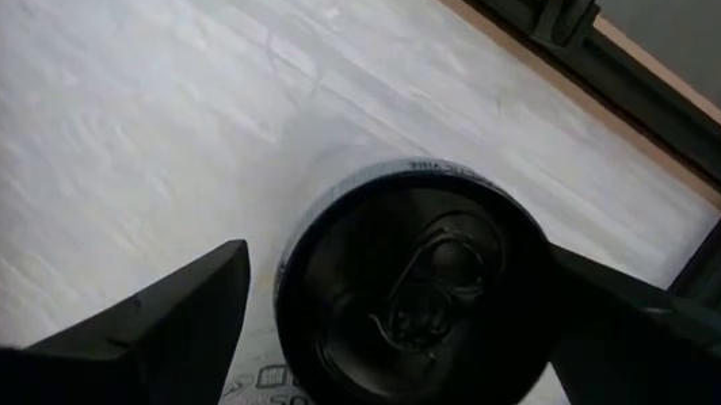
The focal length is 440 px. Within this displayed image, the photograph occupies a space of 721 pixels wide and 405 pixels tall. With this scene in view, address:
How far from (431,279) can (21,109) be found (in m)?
0.23

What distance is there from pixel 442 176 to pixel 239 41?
0.556 ft

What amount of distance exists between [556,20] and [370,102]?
0.319ft

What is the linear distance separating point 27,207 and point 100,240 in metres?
0.04

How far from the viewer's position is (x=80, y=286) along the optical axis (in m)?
0.22

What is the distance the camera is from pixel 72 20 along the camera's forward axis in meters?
0.21

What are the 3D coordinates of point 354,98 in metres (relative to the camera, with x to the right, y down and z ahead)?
(-0.003, -0.052, 0.223)

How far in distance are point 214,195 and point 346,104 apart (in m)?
0.08

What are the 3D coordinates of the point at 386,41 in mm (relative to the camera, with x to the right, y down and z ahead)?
(13, -80, 220)

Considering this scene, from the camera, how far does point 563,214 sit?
0.24 meters

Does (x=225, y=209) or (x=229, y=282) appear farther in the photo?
(x=225, y=209)

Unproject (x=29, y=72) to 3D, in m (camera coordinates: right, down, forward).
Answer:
(-0.162, -0.063, 0.208)

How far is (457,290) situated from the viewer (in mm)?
86

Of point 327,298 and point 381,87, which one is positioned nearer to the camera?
point 327,298

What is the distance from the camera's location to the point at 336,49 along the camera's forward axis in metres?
0.22

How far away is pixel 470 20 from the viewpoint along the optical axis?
22.2 centimetres

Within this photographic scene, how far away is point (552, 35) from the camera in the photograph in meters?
0.22

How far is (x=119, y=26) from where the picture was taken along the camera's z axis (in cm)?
20.8

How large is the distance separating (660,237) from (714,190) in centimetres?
3.8

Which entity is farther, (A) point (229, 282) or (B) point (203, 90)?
(B) point (203, 90)

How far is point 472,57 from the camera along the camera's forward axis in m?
0.23
